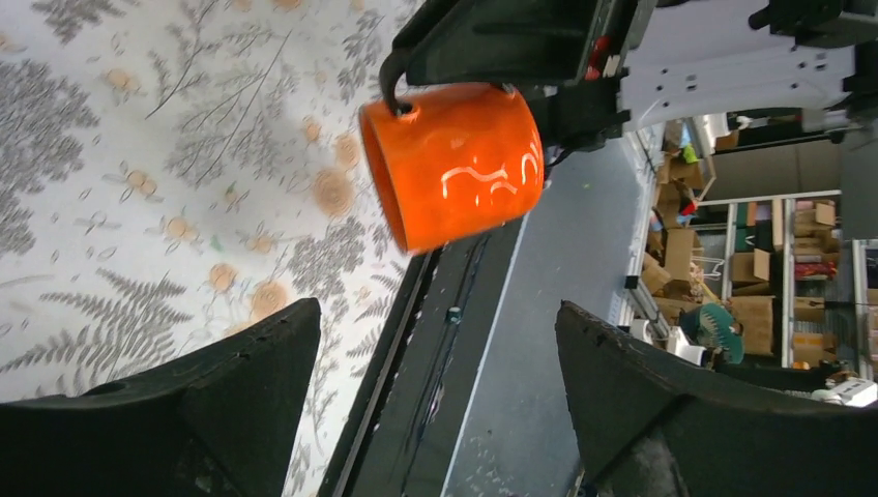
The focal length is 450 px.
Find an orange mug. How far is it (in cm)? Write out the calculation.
Location: (452, 145)
Opposite edges: (369, 166), (529, 112)
Span in pixels = sqrt((529 - 369)^2 + (166 - 112)^2) = 169 px
True span: about 8.8 cm
Depth = focal length * true span / span in pixels = 450 * 8.8 / 169 = 23.4 cm
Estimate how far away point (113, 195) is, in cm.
26.4
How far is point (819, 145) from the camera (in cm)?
398.2
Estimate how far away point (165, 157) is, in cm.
28.5
